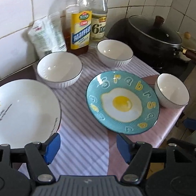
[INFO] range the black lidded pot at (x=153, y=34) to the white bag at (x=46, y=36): 38.7 cm.
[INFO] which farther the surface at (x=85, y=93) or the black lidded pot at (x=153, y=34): The black lidded pot at (x=153, y=34).
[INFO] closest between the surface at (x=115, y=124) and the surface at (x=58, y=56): The surface at (x=115, y=124).
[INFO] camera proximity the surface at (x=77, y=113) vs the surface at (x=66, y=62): The surface at (x=77, y=113).
